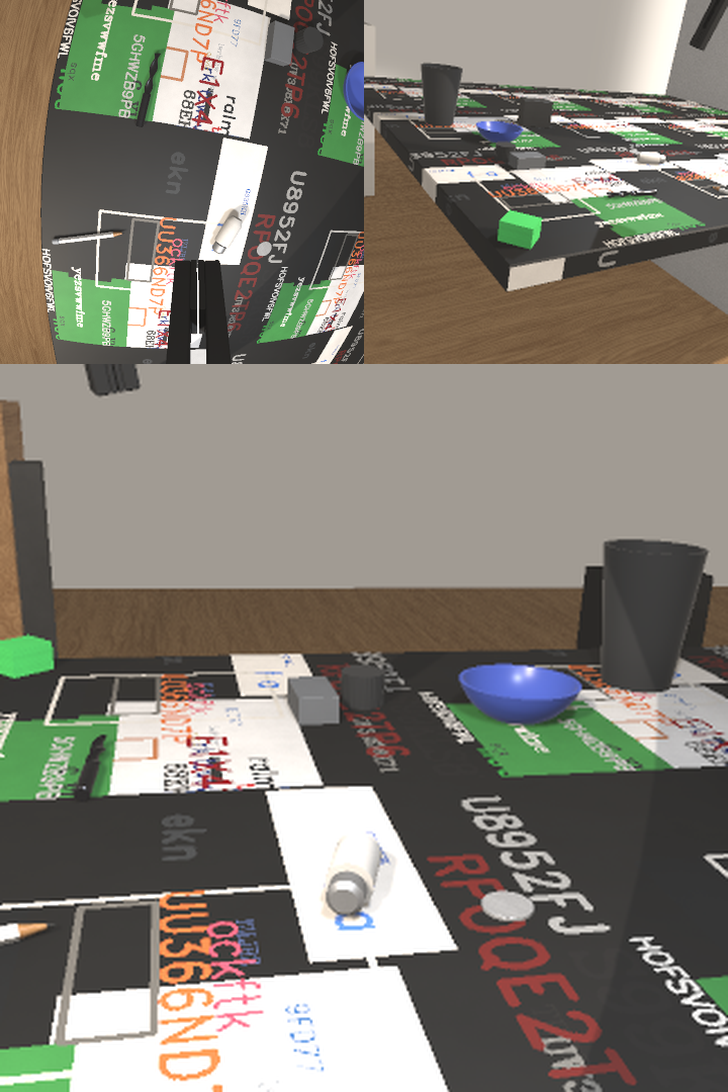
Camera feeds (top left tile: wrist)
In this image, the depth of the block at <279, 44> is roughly 28.4 centimeters.
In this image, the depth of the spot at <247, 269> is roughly 37.5 centimeters.
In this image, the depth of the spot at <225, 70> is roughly 30.3 centimeters.
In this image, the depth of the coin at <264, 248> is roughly 36.8 centimeters.
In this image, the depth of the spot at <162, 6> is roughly 27.2 centimeters.
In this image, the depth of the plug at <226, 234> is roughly 33.1 centimeters.
